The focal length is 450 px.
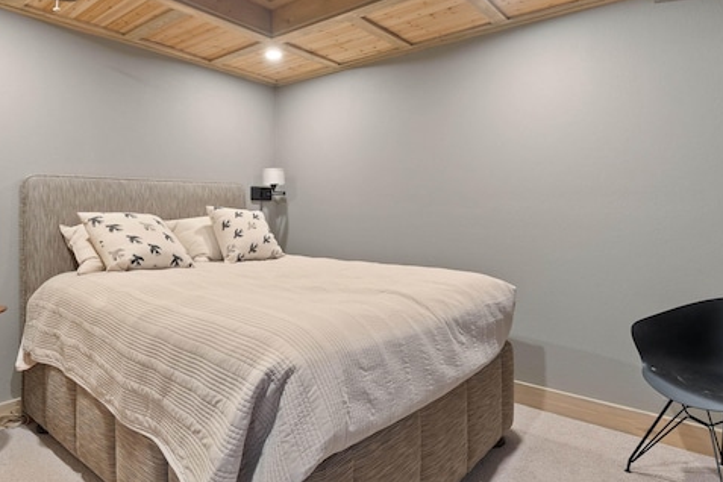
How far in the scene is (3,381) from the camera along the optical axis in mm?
2544

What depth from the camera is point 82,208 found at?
275 cm

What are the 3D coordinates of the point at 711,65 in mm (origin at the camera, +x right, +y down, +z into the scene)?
(1763, -889, 2322)

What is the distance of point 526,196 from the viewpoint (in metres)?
2.89

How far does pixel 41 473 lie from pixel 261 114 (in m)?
3.10

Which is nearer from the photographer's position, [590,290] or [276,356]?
[276,356]

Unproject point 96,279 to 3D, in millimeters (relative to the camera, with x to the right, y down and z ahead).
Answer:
(-1310, 188, 2169)

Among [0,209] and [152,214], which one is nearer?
[0,209]

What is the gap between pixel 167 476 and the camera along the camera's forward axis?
4.92ft

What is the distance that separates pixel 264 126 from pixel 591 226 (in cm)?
285

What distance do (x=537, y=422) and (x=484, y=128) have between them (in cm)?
183

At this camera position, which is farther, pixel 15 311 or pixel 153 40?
pixel 153 40

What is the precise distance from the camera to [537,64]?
282 centimetres

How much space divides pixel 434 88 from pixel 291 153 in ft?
4.93

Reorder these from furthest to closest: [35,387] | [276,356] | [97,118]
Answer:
[97,118] > [35,387] > [276,356]

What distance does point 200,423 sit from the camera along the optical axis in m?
1.26

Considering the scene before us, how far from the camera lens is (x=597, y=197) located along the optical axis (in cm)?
266

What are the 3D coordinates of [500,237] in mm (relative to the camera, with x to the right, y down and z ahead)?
(906, -32, 3002)

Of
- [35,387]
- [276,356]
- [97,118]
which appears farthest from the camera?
[97,118]

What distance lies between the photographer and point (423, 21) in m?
2.87

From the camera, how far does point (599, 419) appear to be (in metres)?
2.69

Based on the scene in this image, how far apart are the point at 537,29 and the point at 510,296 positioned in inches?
67.9

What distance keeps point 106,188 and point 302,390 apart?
241 cm
